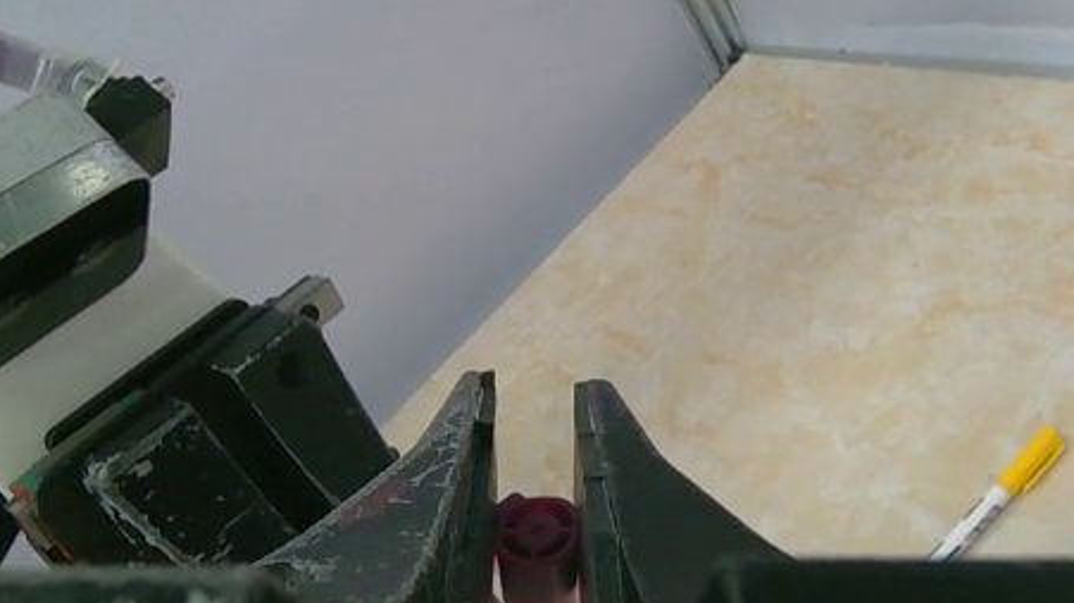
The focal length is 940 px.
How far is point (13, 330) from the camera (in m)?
0.167
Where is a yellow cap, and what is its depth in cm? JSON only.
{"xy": [1048, 446], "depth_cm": 46.6}
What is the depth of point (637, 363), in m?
0.684
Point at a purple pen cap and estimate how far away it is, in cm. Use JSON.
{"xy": [534, 539], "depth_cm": 12.8}
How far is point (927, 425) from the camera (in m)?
0.522
